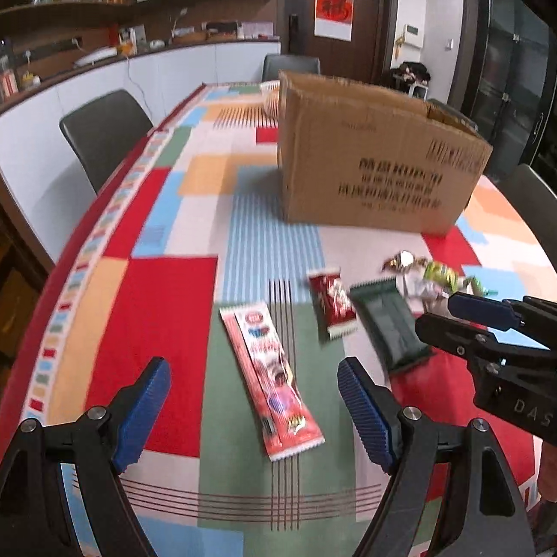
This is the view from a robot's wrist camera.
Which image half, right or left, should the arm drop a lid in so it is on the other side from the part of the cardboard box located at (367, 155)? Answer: left
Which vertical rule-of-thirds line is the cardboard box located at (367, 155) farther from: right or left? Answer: left
